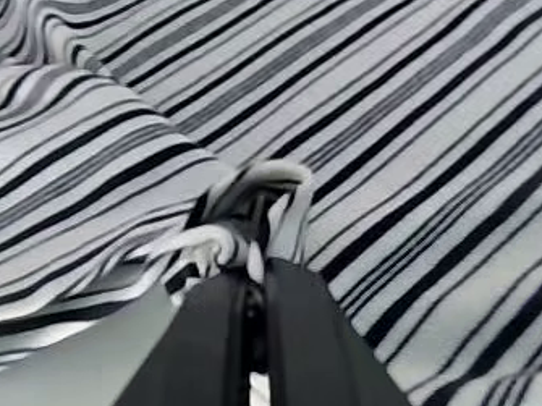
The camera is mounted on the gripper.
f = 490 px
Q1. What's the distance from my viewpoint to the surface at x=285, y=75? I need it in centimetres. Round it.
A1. 19 centimetres

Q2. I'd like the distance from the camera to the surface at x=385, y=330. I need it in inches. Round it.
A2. 5 inches

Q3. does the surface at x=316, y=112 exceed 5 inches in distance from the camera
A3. yes

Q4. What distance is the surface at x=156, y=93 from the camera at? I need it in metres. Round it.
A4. 0.19 metres

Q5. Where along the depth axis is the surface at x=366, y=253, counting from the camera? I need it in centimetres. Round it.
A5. 15 centimetres

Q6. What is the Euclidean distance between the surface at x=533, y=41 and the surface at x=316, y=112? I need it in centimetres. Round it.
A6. 9 centimetres

